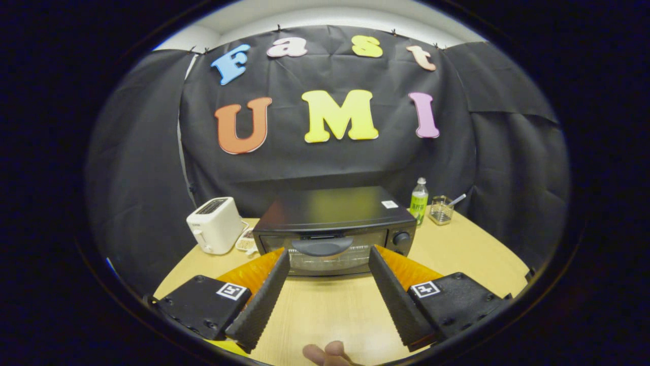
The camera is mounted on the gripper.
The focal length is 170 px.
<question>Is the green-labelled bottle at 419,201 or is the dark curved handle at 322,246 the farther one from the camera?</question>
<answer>The green-labelled bottle.</answer>
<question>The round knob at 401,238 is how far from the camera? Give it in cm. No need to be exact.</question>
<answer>28 cm.</answer>
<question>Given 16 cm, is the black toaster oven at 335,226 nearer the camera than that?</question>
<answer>No.</answer>
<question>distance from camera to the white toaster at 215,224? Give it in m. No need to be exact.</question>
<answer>0.40 m.</answer>
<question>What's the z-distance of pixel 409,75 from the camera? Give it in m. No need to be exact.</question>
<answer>0.63 m.</answer>
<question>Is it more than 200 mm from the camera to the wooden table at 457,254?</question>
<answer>Yes.</answer>
